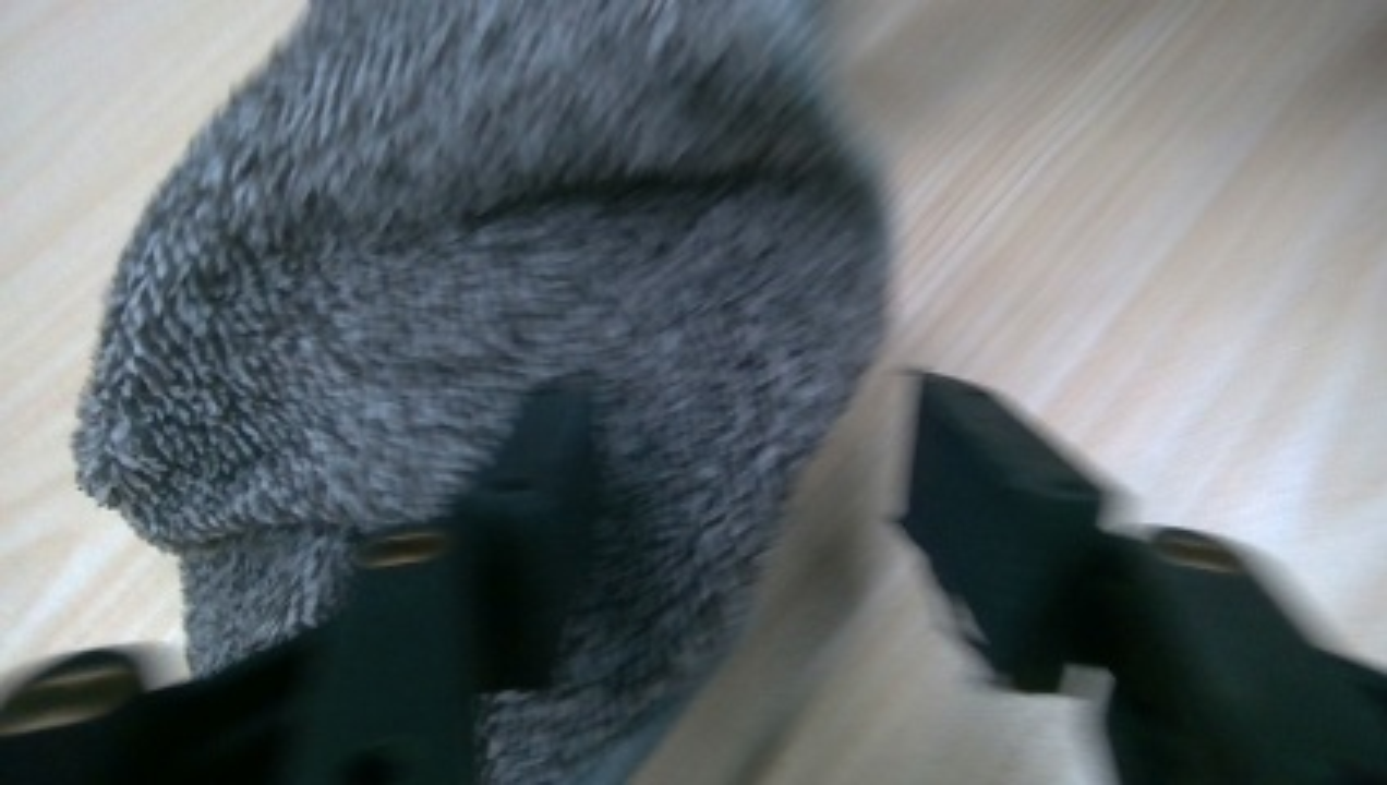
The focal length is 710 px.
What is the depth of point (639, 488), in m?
0.11
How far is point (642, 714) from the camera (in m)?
0.10
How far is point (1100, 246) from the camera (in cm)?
14.1
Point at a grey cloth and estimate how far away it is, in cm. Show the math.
Position in the image: (410, 210)
Edge pixels: (149, 208), (810, 450)
Size in pixels = sqrt((810 - 149)^2 + (450 - 208)^2) = 704 px
Physical size ≈ 10.6 cm
Depth = focal length * physical size / size in pixels = 710 * 10.6 / 704 = 10.7 cm
